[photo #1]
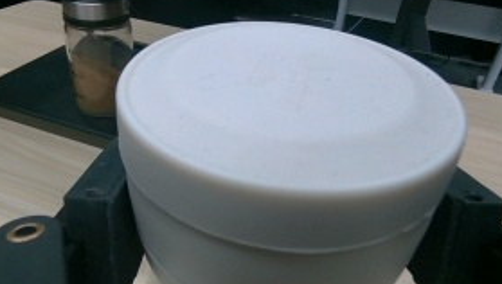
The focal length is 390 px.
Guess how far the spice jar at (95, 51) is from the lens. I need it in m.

0.357 m.

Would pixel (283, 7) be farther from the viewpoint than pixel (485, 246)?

Yep

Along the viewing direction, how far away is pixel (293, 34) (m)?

0.090 m or so.

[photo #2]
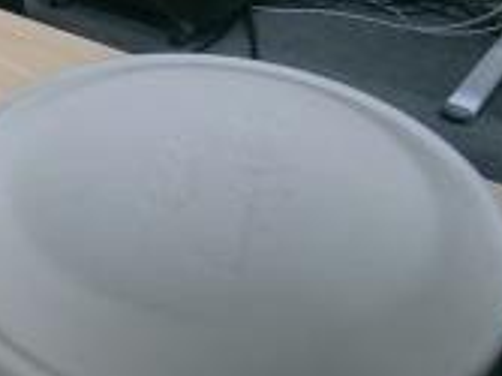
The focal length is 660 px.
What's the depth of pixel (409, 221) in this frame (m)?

It's 0.074 m away.

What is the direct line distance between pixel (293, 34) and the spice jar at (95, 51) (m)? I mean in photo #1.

0.315 m or so.

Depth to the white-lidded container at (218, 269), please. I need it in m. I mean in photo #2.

Depth: 0.063 m.

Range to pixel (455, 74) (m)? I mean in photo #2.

Estimated at 2.122 m.

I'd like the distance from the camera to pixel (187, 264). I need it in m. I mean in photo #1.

About 0.066 m from the camera.

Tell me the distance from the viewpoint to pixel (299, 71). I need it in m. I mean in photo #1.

It's roughly 0.077 m from the lens.

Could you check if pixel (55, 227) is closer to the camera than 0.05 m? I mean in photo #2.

Nope

